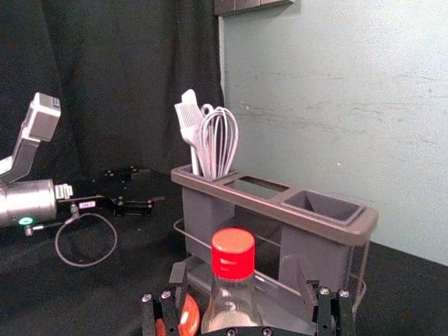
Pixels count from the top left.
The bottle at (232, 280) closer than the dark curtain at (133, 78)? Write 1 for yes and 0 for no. 1
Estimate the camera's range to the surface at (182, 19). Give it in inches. 33.0
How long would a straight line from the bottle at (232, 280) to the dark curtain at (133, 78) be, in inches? 30.7
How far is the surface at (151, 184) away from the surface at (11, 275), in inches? 14.7
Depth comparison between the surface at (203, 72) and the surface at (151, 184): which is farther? surface at (203, 72)
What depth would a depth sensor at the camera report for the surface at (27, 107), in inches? 26.9
